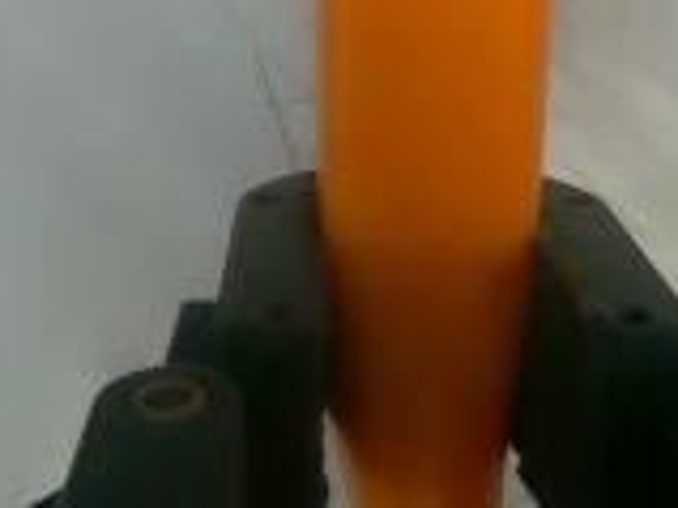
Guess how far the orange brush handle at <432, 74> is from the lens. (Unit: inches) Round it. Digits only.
3
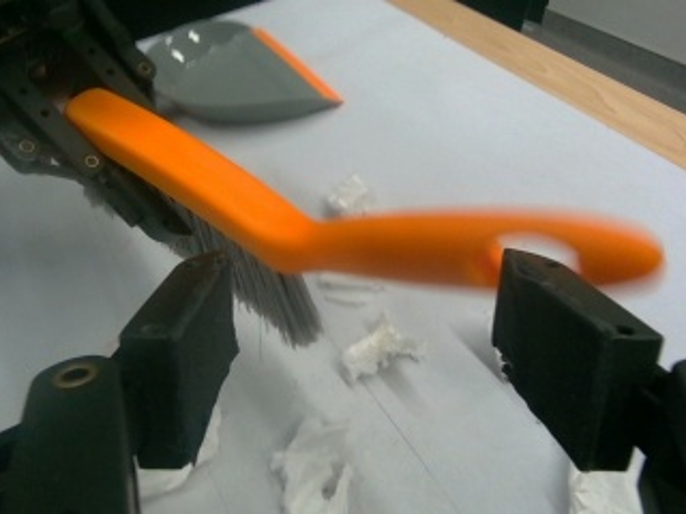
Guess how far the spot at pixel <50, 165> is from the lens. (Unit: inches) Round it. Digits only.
7
